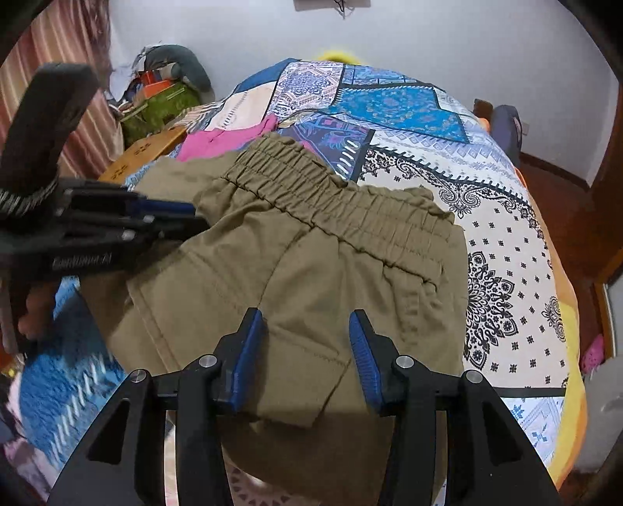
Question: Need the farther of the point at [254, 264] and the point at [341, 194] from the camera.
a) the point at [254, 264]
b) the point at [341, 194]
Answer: b)

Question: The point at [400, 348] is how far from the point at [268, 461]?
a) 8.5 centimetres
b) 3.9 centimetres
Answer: a)

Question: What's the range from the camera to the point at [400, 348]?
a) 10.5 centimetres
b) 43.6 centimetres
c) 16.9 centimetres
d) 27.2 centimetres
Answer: a)

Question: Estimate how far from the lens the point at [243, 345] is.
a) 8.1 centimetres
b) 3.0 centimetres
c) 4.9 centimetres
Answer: a)

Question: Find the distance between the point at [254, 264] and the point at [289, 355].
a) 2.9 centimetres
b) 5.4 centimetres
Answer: b)

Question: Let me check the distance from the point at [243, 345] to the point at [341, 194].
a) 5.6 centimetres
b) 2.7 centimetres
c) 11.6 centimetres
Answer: c)

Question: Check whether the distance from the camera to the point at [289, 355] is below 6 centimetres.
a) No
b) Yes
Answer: a)

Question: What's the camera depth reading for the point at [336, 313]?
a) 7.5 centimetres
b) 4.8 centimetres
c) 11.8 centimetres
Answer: c)

